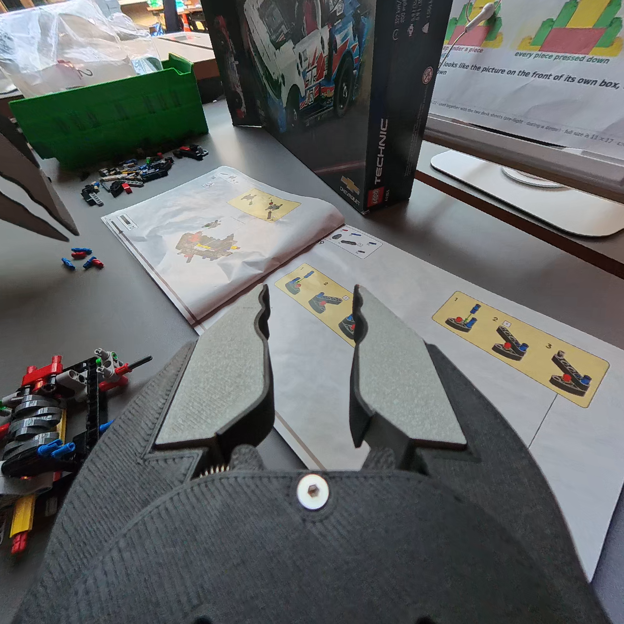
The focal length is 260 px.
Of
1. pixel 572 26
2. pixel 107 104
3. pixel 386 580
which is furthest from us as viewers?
pixel 107 104

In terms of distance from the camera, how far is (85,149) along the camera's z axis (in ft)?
1.50

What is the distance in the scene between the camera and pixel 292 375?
0.18m

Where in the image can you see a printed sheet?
(497,401)

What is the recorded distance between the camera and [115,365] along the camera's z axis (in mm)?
191

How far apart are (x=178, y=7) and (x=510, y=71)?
6.78 metres

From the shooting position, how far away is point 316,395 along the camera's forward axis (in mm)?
175

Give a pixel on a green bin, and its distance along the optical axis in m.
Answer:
(111, 111), 0.442 m

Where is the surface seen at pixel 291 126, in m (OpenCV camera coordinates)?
(-0.032, -0.282, 0.397)

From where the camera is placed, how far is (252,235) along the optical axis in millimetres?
283

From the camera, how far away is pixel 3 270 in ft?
0.99

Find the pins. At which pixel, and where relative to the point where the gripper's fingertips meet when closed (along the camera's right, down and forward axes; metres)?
[81, 256], offset (-0.266, -0.050, 0.150)

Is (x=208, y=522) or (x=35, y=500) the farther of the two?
(x=35, y=500)

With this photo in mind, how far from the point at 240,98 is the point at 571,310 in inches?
24.01

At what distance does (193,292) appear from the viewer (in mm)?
229

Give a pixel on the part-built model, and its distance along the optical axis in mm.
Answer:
(44, 405), 164 mm

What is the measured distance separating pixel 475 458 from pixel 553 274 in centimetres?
24.7

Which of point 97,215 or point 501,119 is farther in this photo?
point 97,215

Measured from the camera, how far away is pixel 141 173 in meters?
0.42

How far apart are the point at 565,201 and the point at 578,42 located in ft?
0.46

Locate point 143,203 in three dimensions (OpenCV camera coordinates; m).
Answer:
(-0.238, -0.153, 0.369)
